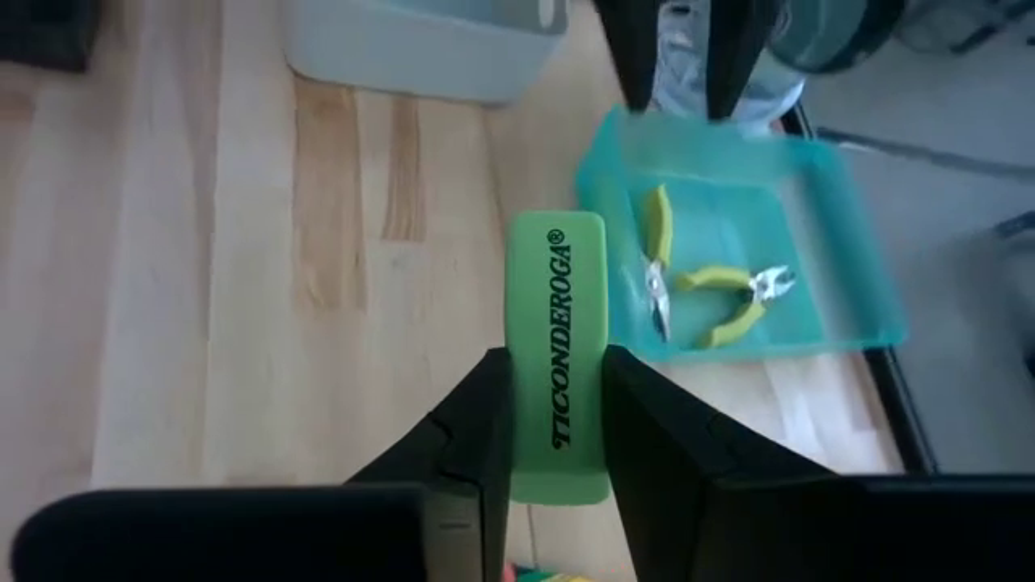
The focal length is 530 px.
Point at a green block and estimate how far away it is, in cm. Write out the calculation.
Location: (557, 380)
Opposite edges: (555, 210), (559, 504)
Apparent span = √((559 - 555)² + (504 - 210)²) = 294 px
Physical span ≈ 5.9 cm
Depth = focal length × physical span / apparent span = 530 × 5.9 / 294 = 10.6 cm
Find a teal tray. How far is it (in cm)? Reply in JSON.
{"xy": [841, 243], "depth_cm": 47.1}
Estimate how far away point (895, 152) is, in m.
2.312
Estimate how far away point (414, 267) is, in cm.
35.1
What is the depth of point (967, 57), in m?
2.968
